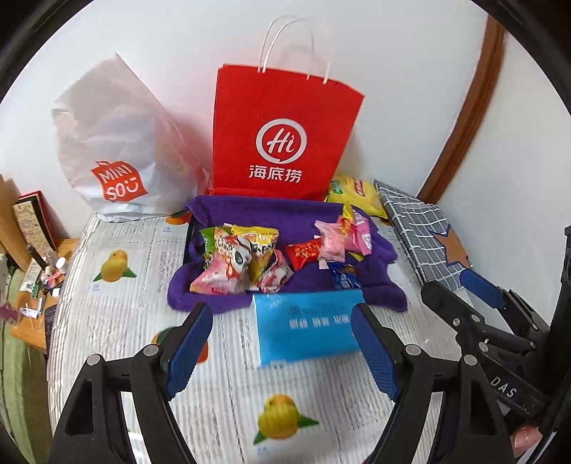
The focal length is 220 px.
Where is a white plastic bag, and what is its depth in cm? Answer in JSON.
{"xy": [125, 157], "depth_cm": 23.9}
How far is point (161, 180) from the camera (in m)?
0.306
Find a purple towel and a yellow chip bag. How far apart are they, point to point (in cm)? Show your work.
Purple towel: pixel (294, 218), depth ≈ 44.0 cm
Yellow chip bag: pixel (262, 239), depth ≈ 29.6 cm
Difference across the image ≈ 7.1 cm
Depth difference = 44.0 - 29.6 = 14.4 cm
Distance = √(difference across the image² + depth difference²) = √(7.1² + 14.4²) = 16.1 cm
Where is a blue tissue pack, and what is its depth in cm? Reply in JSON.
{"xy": [298, 326], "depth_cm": 24.2}
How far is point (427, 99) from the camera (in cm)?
38.1
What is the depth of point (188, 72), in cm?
28.9
